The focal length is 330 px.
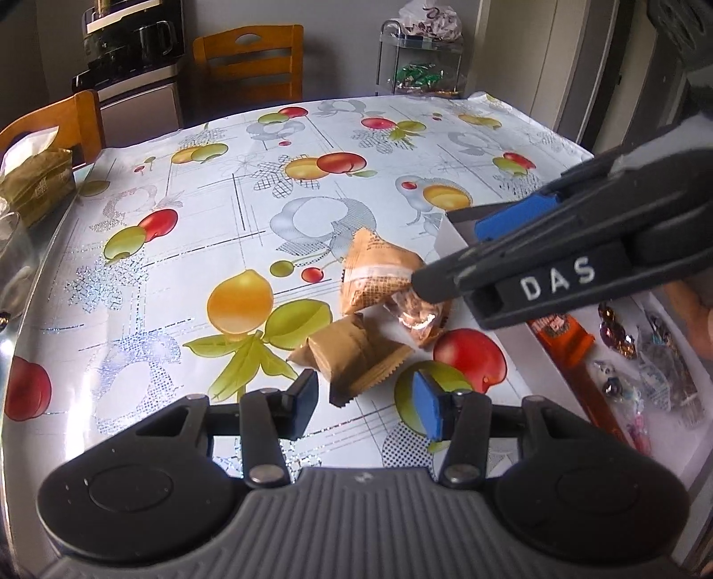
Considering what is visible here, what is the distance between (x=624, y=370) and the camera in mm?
205

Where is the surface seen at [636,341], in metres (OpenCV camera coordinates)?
(0.224, 0.036, 0.198)

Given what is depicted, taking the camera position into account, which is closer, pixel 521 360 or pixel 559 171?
pixel 521 360

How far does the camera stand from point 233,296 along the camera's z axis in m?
0.24

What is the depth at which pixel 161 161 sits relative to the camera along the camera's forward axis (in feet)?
1.28

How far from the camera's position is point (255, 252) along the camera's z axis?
27.5 cm

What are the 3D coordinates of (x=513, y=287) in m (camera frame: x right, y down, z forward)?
(0.040, -0.003, 0.080)

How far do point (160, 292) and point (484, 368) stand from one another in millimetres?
258

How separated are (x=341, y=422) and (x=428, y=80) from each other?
4.910 ft

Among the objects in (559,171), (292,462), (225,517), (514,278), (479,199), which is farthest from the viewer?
(559,171)

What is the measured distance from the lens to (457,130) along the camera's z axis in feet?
1.62

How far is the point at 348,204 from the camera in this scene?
0.33 meters

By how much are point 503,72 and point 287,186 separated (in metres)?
2.14

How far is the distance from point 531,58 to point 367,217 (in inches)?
93.27

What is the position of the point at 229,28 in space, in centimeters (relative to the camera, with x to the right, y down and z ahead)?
(-51.4, -105.2, 89.3)

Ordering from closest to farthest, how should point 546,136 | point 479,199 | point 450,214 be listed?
point 450,214 < point 479,199 < point 546,136

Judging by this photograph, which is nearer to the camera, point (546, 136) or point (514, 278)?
point (514, 278)

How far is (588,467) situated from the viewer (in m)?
0.05

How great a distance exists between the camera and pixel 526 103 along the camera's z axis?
1.90 m

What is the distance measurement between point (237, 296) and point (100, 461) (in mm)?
200

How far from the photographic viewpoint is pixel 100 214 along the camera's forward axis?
1.000 feet

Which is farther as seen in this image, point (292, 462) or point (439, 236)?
point (439, 236)

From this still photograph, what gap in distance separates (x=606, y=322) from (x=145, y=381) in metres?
0.36
